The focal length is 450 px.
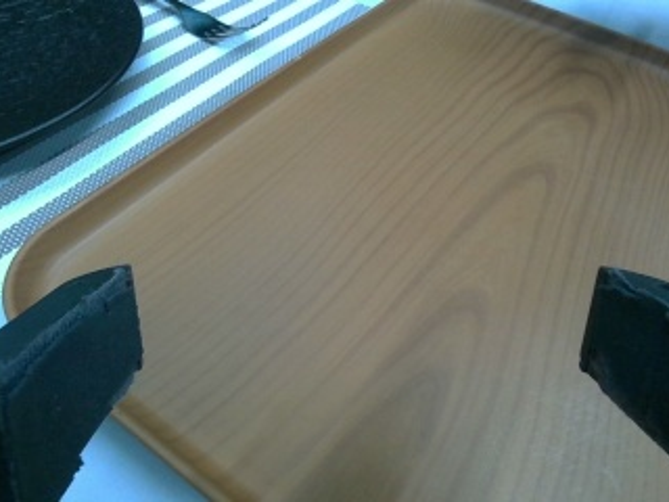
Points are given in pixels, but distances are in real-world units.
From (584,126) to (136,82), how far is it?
253 mm

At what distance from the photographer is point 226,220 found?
18.6 centimetres

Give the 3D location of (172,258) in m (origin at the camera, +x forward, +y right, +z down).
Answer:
(0.172, -0.062, 0.003)

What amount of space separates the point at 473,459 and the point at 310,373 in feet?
0.187

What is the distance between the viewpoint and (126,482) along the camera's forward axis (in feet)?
0.410

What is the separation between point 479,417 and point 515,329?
0.040 m

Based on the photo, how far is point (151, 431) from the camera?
5.23 inches

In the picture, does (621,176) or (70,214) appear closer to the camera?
(70,214)

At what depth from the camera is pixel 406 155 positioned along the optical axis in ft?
0.741

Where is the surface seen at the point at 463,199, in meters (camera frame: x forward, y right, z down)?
(0.212, 0.059, -0.024)

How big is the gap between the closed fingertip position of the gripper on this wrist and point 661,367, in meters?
0.062

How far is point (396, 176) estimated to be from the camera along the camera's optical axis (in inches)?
8.49

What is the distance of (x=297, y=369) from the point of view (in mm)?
151

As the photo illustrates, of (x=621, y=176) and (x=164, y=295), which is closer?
(x=164, y=295)

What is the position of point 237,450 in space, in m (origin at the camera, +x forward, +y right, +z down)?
(0.133, -0.029, 0.059)

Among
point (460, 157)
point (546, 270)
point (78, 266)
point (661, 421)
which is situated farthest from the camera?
point (460, 157)

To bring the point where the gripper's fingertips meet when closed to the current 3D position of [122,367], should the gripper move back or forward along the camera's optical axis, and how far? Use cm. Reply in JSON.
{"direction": "back", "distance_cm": 3.3}

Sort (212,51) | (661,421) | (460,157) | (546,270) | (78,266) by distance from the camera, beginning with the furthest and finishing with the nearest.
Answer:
(212,51) → (460,157) → (546,270) → (78,266) → (661,421)

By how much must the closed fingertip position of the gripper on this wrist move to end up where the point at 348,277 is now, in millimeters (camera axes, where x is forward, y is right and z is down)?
(64, -1, 4)

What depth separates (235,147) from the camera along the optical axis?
0.703 ft

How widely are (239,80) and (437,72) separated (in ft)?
0.395

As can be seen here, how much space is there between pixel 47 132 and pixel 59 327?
188 mm

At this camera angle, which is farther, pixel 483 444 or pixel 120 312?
pixel 483 444

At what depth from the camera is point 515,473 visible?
0.140 m

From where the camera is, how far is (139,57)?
259 mm

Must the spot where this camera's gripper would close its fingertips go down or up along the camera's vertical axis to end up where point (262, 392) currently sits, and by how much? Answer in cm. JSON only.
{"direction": "down", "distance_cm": 3.9}

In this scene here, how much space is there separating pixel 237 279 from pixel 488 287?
99 mm
